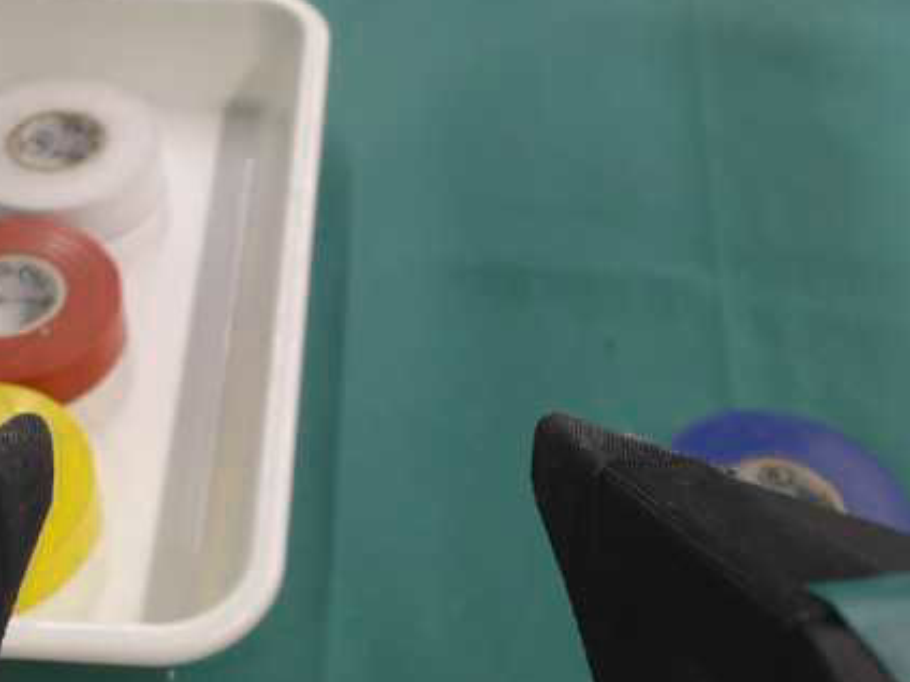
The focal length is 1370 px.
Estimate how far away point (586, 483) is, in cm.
14.3
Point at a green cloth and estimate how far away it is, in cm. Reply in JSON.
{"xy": [653, 131], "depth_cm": 52.9}
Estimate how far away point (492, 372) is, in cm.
45.0
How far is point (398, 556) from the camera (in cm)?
40.4
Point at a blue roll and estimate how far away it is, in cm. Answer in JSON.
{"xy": [788, 453], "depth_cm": 40.8}
